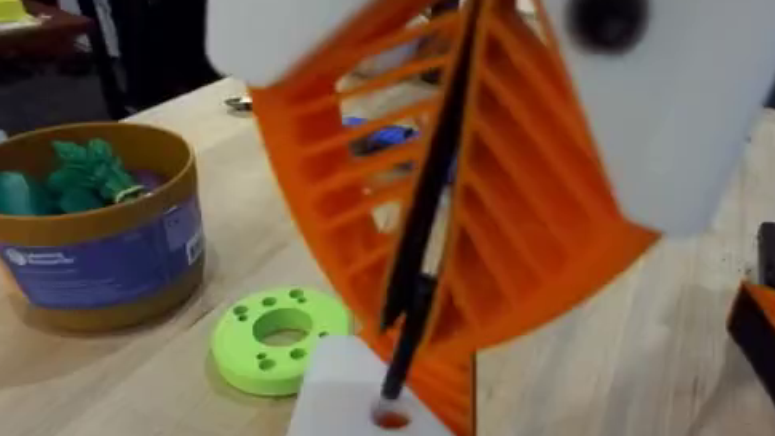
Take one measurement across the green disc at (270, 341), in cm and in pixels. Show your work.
Actual span ≈ 8.5 cm
Edge pixels: (232, 384), (315, 291)
Span in pixels = √((315 − 232)² + (384 − 291)²) = 125 px
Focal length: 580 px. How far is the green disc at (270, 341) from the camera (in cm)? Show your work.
Depth = focal length × actual span ÷ span in pixels = 580 × 8.5 ÷ 125 = 39.4 cm
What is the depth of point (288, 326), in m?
0.40
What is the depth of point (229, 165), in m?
0.60
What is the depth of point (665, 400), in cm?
38.3
